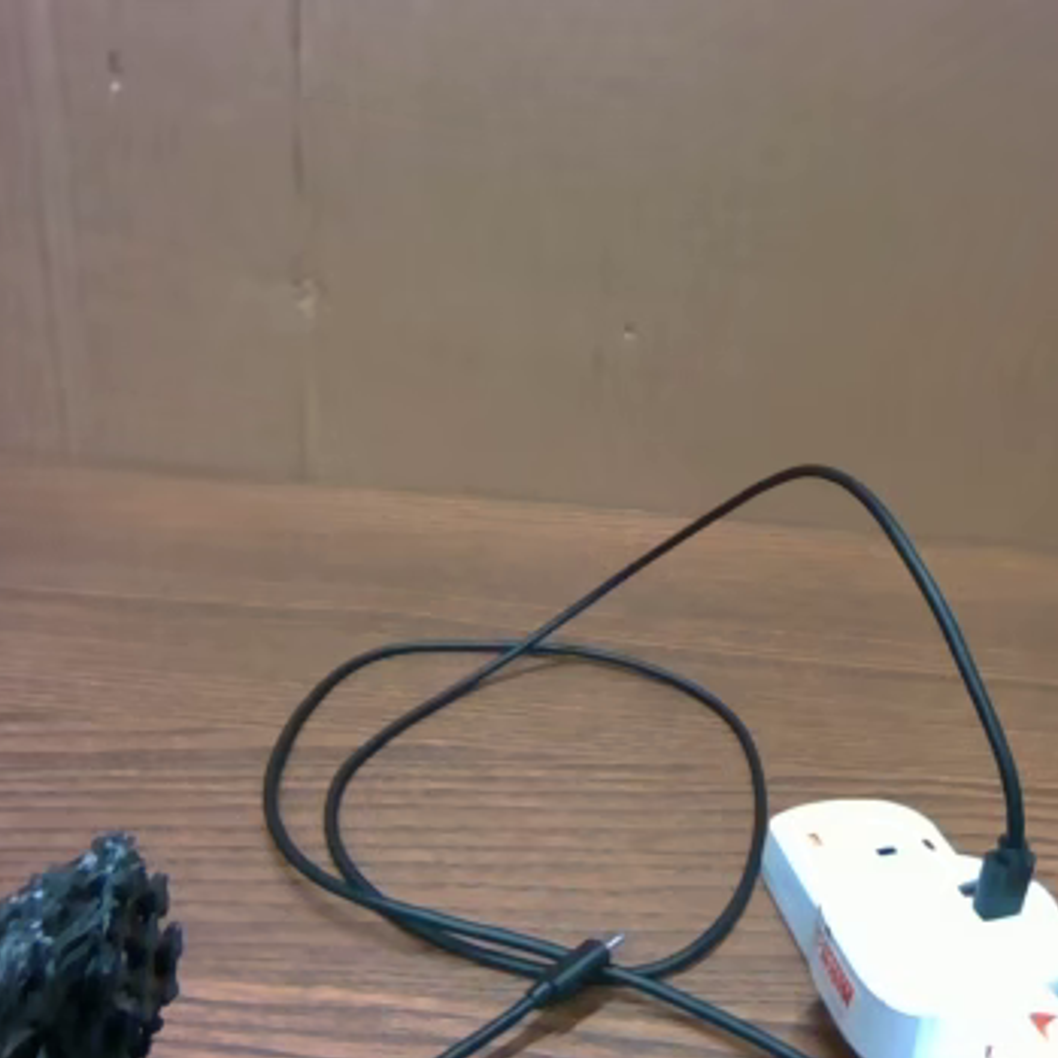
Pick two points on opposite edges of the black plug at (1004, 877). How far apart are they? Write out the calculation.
Physical size ≈ 2.1 cm
Edges: (994, 915), (1015, 843)
Size in pixels = √((1015 - 994)² + (915 - 843)²) = 75 px
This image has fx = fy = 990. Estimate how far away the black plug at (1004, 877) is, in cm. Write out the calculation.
Distance from the camera = focal length · physical size / size in pixels = 990 · 2.1 / 75 = 27.7 cm
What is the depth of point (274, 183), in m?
0.553
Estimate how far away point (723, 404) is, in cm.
60.9
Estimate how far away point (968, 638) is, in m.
0.530
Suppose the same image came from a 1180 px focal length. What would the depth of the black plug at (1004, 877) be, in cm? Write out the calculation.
Distance from the camera = focal length · physical size / size in pixels = 1180 · 2.1 / 75 = 33.0 cm
